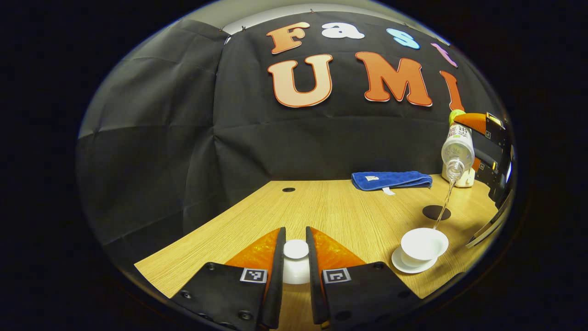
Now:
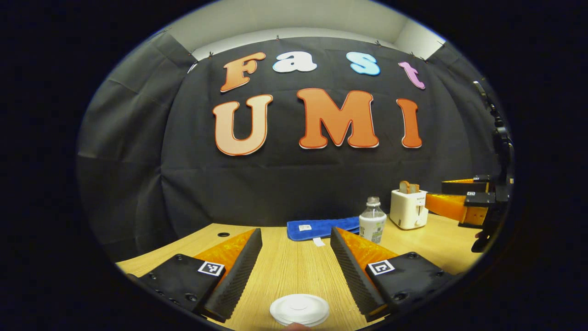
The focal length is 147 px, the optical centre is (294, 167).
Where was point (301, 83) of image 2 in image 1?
[355, 48]
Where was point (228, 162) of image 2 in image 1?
[291, 115]
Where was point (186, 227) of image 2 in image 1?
[241, 189]
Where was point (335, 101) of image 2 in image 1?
[391, 64]
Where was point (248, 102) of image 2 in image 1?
[307, 60]
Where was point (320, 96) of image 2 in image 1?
[377, 58]
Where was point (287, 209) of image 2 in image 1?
[351, 160]
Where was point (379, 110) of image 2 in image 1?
[427, 77]
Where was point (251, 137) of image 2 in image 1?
[315, 90]
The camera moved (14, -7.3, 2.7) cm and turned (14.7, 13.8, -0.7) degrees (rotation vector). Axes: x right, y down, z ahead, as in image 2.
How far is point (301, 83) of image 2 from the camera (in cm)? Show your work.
In image 1: (355, 48)
Lens distortion: too large to triangulate
Depth ≈ 58.2 cm
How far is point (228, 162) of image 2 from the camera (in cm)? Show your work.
In image 1: (291, 115)
Lens distortion: too large to triangulate
Depth ≈ 60.6 cm
